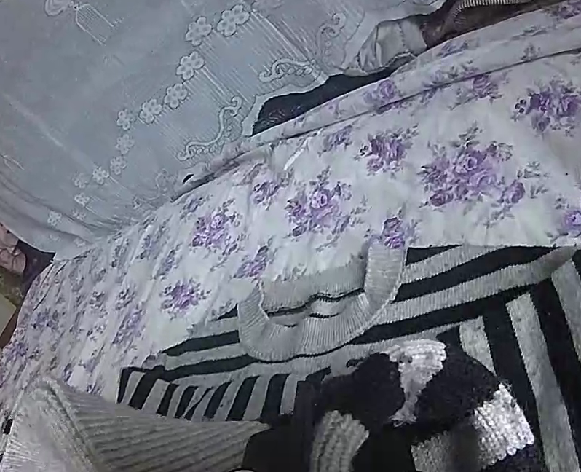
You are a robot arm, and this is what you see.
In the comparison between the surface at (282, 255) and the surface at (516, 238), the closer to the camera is the surface at (516, 238).
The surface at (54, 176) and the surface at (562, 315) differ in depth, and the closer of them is the surface at (562, 315).
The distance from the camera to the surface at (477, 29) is 45.1 cm.
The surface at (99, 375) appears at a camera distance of 48.6 cm.
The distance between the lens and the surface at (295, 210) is 46.1 cm.
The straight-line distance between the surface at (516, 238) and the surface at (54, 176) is 94.4 cm.
